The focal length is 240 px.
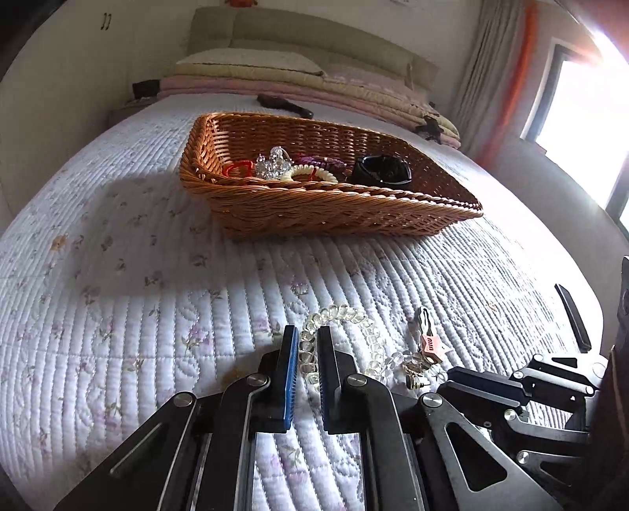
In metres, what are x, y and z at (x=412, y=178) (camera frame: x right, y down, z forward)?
(0.141, -0.124, 0.295)

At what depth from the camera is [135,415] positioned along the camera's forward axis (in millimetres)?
79

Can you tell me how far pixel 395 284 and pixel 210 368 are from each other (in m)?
0.146

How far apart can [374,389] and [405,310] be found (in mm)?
107

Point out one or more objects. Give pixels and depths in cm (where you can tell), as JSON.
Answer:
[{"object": "cream spiral tie", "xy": [310, 173]}, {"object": "wicker basket", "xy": [326, 208], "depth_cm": 15.2}, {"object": "window", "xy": [581, 130]}, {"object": "black bangle", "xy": [381, 170]}, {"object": "clear spiral hair tie", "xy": [365, 330]}]

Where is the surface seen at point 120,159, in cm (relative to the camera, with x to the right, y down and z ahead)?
(-26.6, -15.5, 24.0)

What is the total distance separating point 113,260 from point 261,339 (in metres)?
0.124

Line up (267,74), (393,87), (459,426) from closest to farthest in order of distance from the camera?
(459,426) < (267,74) < (393,87)

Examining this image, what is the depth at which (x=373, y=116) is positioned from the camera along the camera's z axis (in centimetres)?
104.6

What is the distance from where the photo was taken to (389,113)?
105.6 cm

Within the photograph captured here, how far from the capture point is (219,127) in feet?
0.739

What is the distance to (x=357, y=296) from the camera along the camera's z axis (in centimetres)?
16.8

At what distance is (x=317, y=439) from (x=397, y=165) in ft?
0.861

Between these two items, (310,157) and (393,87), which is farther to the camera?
(393,87)

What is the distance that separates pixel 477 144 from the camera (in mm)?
1537

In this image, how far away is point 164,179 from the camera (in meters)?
0.218

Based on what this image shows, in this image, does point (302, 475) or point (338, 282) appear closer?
point (302, 475)

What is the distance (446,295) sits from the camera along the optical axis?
19.3 cm
